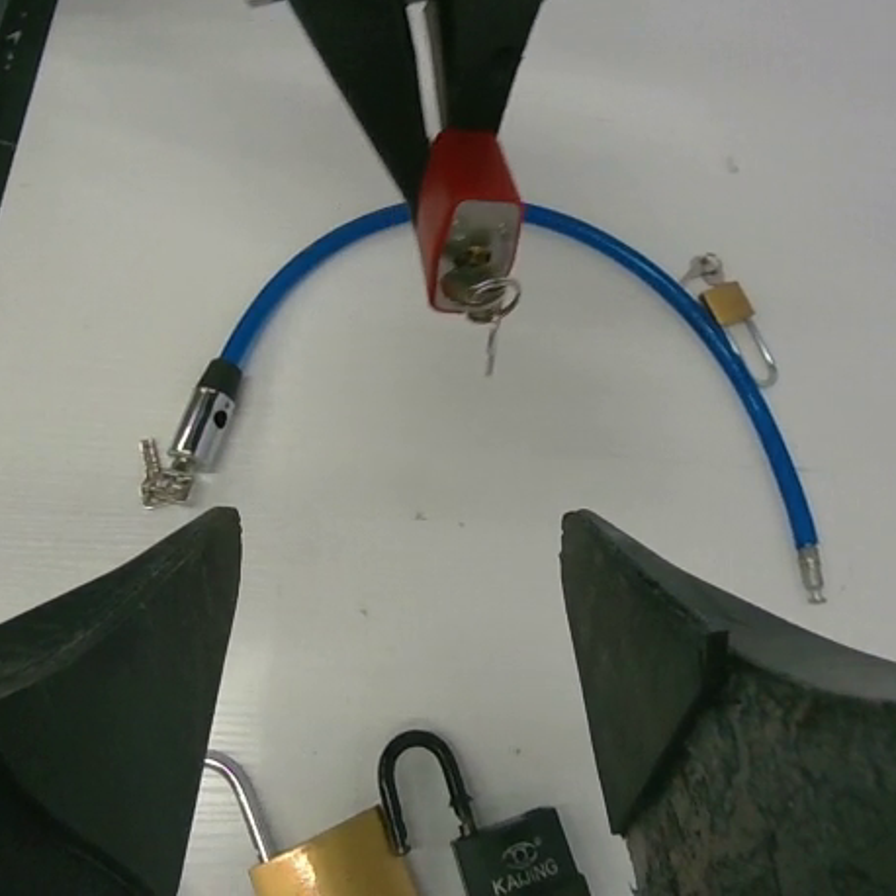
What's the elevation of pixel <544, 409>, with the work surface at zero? 0 millimeters
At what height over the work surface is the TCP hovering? 269 millimeters
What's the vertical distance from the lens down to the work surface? 414 millimeters
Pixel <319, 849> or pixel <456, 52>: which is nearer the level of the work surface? pixel <319, 849>
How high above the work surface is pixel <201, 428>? 21 millimeters
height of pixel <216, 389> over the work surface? 22 millimeters
